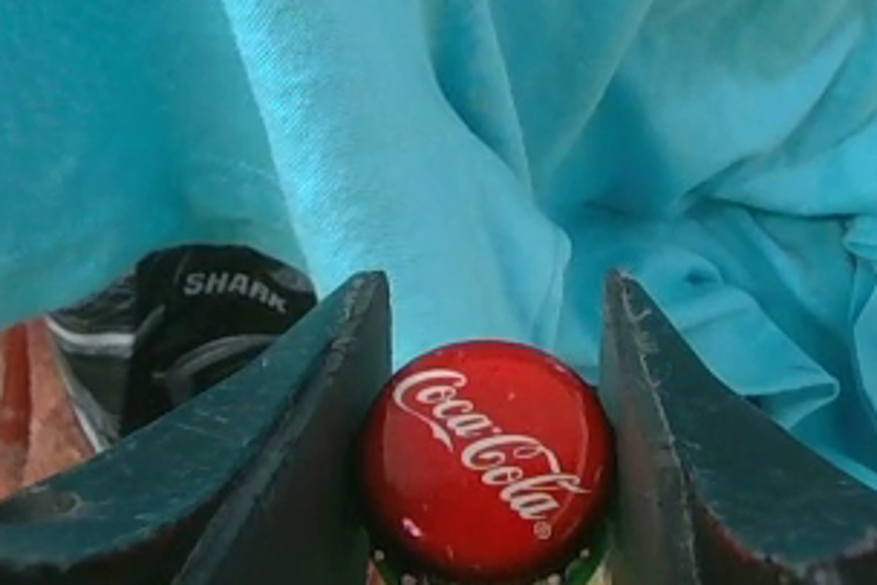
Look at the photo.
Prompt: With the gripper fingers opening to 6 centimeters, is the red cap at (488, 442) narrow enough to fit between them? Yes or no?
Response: yes

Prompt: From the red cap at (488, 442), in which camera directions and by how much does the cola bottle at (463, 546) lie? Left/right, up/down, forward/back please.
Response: left: 0 centimeters, then down: 1 centimeter, then back: 1 centimeter

